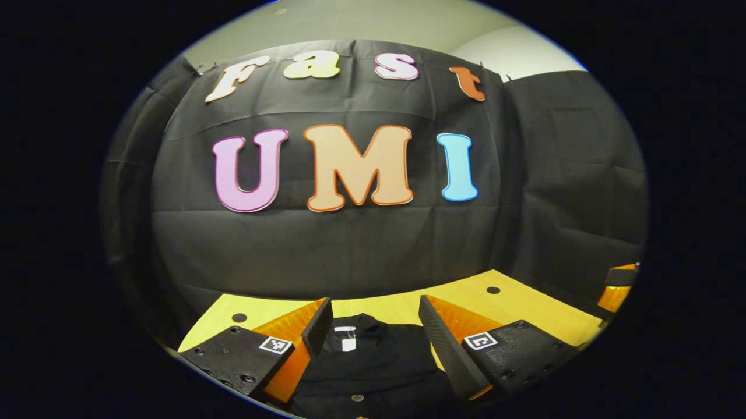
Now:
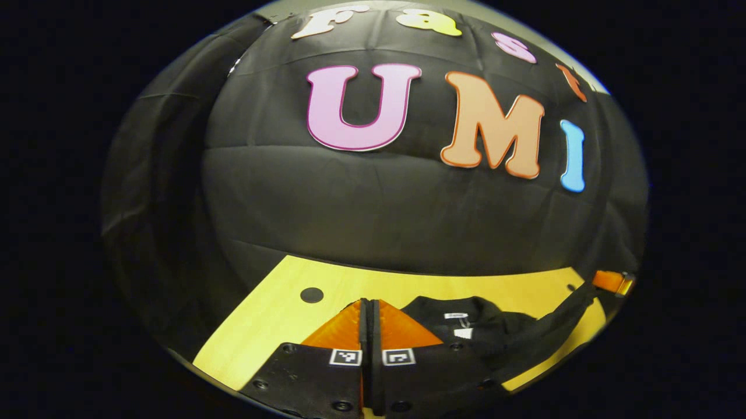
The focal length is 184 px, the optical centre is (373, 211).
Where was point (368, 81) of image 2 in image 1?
[252, 149]
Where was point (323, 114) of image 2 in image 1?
[225, 183]
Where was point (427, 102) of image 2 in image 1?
[294, 159]
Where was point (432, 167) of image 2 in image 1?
[306, 215]
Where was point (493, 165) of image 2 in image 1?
[358, 202]
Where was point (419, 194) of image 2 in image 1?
[299, 237]
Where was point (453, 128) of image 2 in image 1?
[314, 180]
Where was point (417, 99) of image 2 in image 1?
[287, 159]
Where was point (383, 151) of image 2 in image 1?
[268, 209]
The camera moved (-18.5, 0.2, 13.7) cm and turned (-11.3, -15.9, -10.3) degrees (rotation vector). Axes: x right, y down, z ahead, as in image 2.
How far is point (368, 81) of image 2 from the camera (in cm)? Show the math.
Same point in image 1: (252, 149)
Lens distortion: too large to triangulate
Depth by eye ≈ 35.8 cm
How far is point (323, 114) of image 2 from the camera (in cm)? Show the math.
Same point in image 1: (225, 183)
Lens distortion: too large to triangulate
Depth by eye ≈ 39.8 cm
